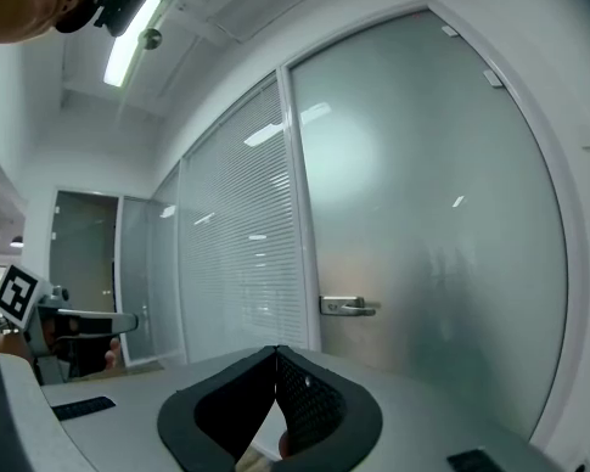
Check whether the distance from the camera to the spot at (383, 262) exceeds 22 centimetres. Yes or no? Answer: yes
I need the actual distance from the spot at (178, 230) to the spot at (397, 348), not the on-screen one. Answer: Just about 162 centimetres.
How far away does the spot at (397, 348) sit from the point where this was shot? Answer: Maybe 48 centimetres.
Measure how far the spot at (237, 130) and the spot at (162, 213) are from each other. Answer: It comes to 129 centimetres.
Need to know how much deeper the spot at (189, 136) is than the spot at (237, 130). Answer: The spot at (189, 136) sits 44 centimetres further back.
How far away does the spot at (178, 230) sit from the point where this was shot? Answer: It's 135 centimetres away.
